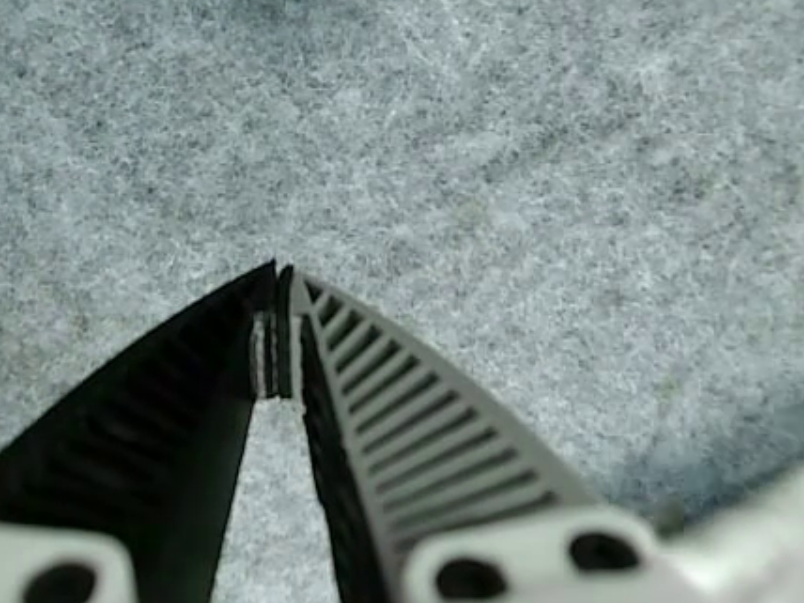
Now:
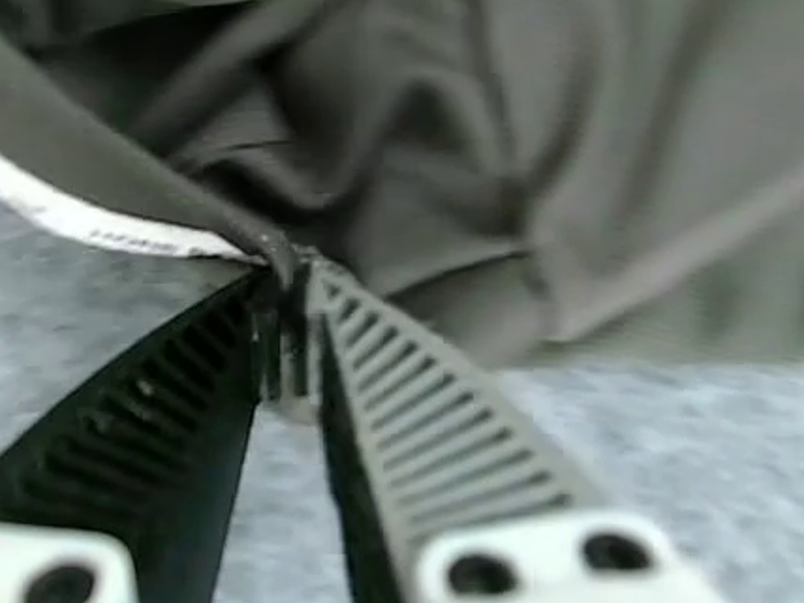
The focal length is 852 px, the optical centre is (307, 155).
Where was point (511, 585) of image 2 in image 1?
on the gripper
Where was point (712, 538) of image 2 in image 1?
[222, 135]
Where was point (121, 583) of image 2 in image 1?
on the gripper
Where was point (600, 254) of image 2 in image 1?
out of view
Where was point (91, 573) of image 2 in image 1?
on the gripper
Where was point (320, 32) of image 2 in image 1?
out of view
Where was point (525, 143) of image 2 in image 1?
out of view
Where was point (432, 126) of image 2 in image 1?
out of view
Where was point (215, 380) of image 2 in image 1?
on the gripper
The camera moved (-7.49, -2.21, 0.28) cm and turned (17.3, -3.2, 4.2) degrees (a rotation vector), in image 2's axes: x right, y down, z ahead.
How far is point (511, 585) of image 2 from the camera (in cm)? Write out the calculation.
In image 1: it moves with the camera, so can't triangulate
Depth by eye ≈ 7.1 cm
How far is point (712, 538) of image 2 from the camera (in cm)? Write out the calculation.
In image 1: (222, 135)
Lens distortion: small
Without the rotation = (222, 135) rotated by (-17.3, 3.2, -4.2) degrees = (276, 403)
Parallax in x = 276 - 712 = -436 px
Pixels from centre = 276 - 307 = -31 px
Depth = (focal length * move right - pixels from centre * move ahead) / parallax = (852 * (-7.49) - (-31) * 0.28) / (-436) = (-6381.48 - (-8.68)) / (-436) = -6372.8 / (-436) = 14.6 cm
